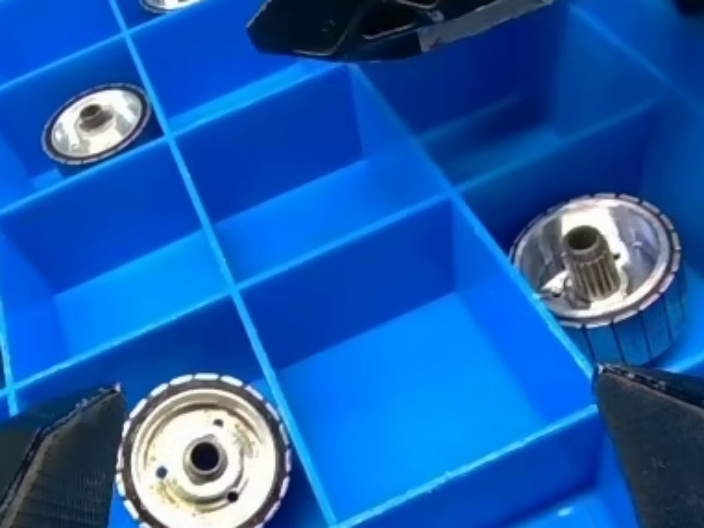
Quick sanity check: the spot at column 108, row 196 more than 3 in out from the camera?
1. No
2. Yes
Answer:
2
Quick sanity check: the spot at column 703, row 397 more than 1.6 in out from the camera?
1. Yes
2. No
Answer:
1
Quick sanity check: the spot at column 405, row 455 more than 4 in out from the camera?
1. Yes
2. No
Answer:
1
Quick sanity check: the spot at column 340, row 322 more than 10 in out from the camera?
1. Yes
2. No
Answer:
2
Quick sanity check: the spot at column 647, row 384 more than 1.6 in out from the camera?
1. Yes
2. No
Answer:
1
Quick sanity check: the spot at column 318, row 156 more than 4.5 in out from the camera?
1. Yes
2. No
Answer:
1
